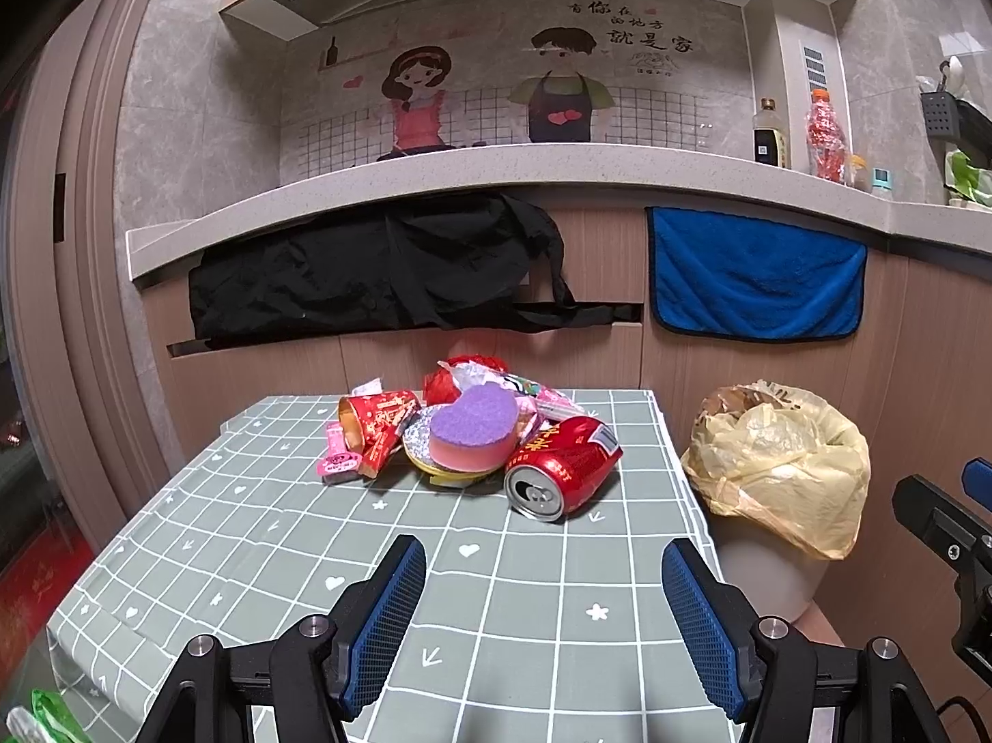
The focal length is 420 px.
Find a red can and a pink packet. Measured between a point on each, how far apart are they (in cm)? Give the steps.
Red can: at (564, 464), depth ≈ 32.1 cm
Pink packet: at (336, 457), depth ≈ 40.4 cm
Difference in the image plane ≈ 23.3 cm
Depth difference = 40.4 - 32.1 = 8.3 cm
Straight-line distance = √(difference in the image plane² + depth difference²) = √(23.3² + 8.3²) = 24.7 cm
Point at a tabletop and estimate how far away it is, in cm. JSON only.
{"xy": [527, 624], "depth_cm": 24.5}
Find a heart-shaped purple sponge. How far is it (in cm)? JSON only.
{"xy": [472, 433], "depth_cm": 33.7}
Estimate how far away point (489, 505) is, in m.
0.36
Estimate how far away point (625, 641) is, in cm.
23.1
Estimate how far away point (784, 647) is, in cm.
6.5
